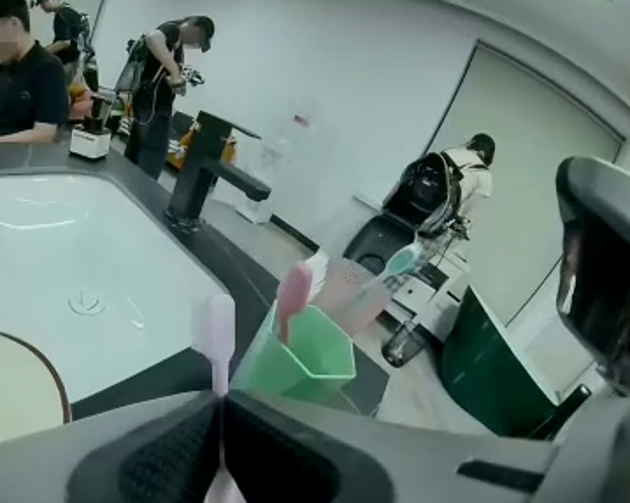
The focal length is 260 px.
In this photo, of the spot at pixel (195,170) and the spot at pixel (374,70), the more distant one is the spot at pixel (374,70).
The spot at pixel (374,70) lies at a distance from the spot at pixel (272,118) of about 3.8 ft.
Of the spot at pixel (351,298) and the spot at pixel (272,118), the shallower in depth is the spot at pixel (351,298).
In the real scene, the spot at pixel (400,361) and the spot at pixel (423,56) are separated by 8.5 ft, point to point.
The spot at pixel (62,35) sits 4.4 ft from the camera.
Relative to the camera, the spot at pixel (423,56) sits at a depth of 7.4 ft.
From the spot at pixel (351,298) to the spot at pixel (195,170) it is 0.9 ft.
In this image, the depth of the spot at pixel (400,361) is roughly 6.2 ft.
